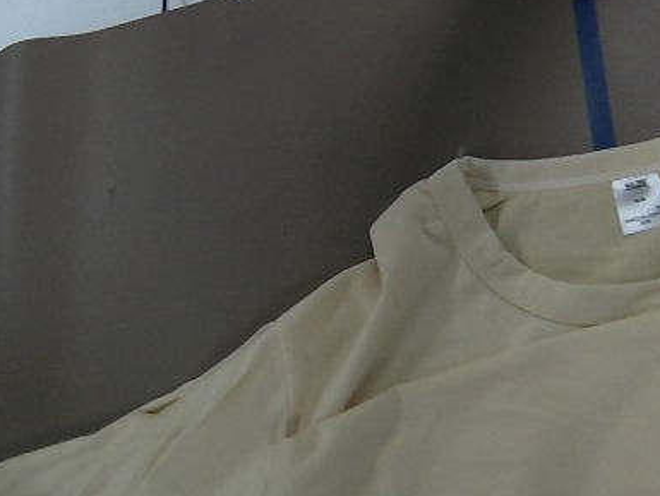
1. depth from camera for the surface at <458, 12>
422mm
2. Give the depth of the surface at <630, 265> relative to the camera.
364mm
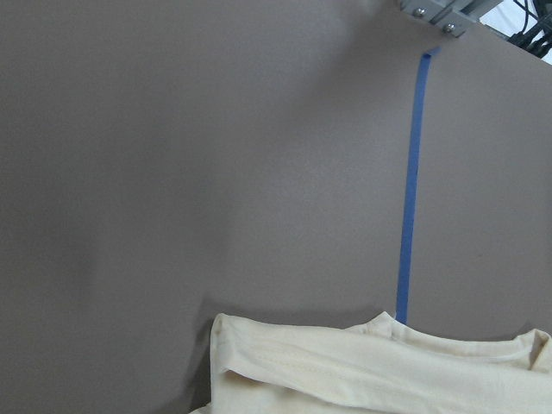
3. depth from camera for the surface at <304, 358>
247mm
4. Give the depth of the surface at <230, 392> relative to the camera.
227mm
